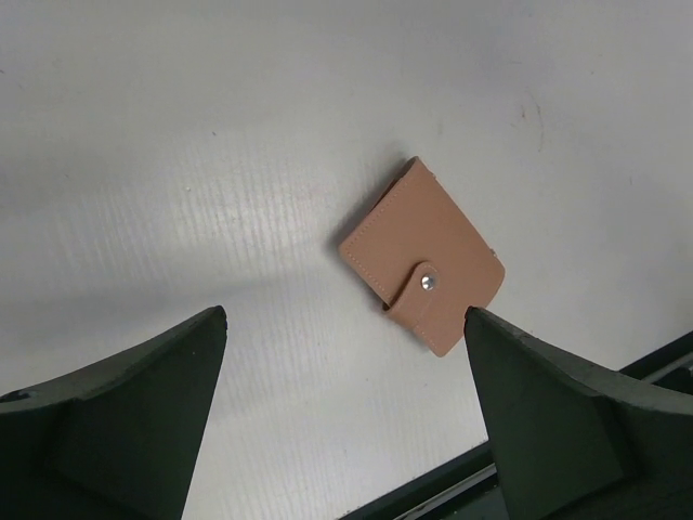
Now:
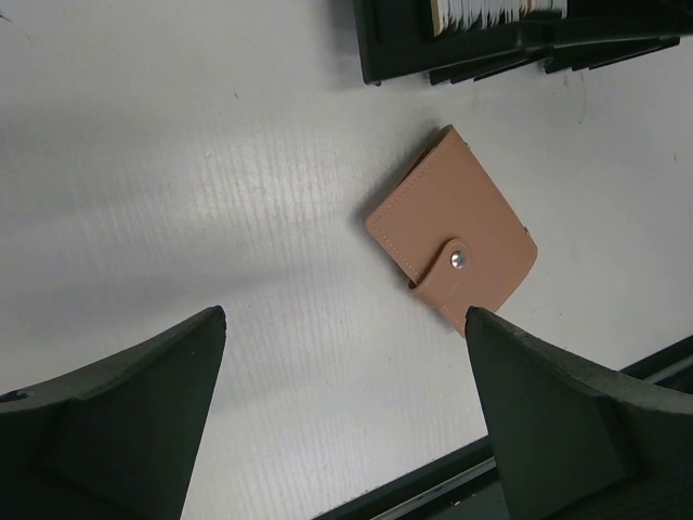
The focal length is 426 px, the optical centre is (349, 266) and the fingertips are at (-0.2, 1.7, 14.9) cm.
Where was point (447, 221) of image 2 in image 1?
[417, 246]
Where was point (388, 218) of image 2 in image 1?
[360, 244]
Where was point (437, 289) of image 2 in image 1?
[410, 310]
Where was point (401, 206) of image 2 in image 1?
[372, 233]
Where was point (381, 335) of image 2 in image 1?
[358, 356]
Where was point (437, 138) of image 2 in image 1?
[404, 168]
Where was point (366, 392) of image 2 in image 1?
[345, 413]
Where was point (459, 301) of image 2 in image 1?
[431, 322]
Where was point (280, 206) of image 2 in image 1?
[258, 235]
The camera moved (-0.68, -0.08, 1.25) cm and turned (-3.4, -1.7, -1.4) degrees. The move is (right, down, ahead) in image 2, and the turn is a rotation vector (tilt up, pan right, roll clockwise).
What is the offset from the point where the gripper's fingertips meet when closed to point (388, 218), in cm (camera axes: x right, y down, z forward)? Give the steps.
Same point in image 1: (360, 244)
Lens distortion: small
Without the rotation = (360, 244) rotated by (3.4, 1.7, 1.4) degrees = (374, 219)
Parallax in x = 374 - 388 = -14 px
Pixels from centre = 374 - 349 = 25 px
Depth = (focal length · move right - pixels from centre · move ahead) / parallax = (426 · (-0.68) - 25 · 1.25) / (-14) = (-289.68 - 31.25) / (-14) = -320.93 / (-14) = 22.9 cm
Right of the camera = (x - centre x) · depth / focal length = (388 - 349) · 22.9 / 426 = 2.1 cm
Down from the camera = (y - centre y) · depth / focal length = (218 - 266) · 22.9 / 426 = -2.6 cm
From the fingertips = (right, down, depth) - fingertips = (2.1, -2.6, 22.9) - (-0.2, 1.7, 14.9) = (2.3, -4.3, 8.0) cm
Would the fingertips close on that exact spot? no
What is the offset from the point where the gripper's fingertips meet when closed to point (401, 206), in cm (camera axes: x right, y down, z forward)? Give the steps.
Same point in image 1: (372, 233)
Lens distortion: small
Without the rotation = (372, 233) rotated by (3.4, 1.7, 1.4) degrees = (386, 208)
Parallax in x = 386 - 401 = -15 px
Pixels from centre = 386 - 349 = 37 px
Depth = (focal length · move right - pixels from centre · move ahead) / parallax = (426 · (-0.68) - 37 · 1.25) / (-15) = (-289.68 - 46.25) / (-15) = -335.93 / (-15) = 22.4 cm
Right of the camera = (x - centre x) · depth / focal length = (401 - 349) · 22.4 / 426 = 2.7 cm
Down from the camera = (y - centre y) · depth / focal length = (206 - 266) · 22.4 / 426 = -3.2 cm
From the fingertips = (right, down, depth) - fingertips = (2.7, -3.2, 22.4) - (-0.2, 1.7, 14.9) = (2.9, -4.9, 7.5) cm
Would the fingertips close on that exact spot? no
